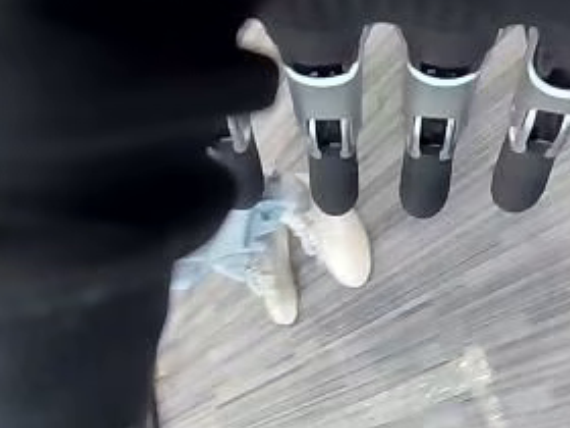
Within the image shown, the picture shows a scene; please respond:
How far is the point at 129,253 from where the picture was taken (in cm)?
7.5

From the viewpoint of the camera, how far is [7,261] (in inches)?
2.82

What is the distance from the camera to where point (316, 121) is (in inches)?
5.57

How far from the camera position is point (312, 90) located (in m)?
0.132

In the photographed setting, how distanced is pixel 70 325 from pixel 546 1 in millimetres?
86

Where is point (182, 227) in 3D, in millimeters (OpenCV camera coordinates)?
(-13, 2, 79)

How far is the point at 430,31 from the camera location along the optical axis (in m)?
0.096

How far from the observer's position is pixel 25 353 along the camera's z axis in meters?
0.105

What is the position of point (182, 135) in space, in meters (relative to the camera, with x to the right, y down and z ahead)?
(-0.012, -0.009, 0.075)

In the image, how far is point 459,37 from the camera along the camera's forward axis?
0.098 metres

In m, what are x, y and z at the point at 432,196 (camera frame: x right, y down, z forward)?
(0.041, -0.005, 0.171)

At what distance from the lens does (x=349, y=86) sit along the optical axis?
5.24 inches

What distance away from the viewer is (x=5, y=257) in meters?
0.071
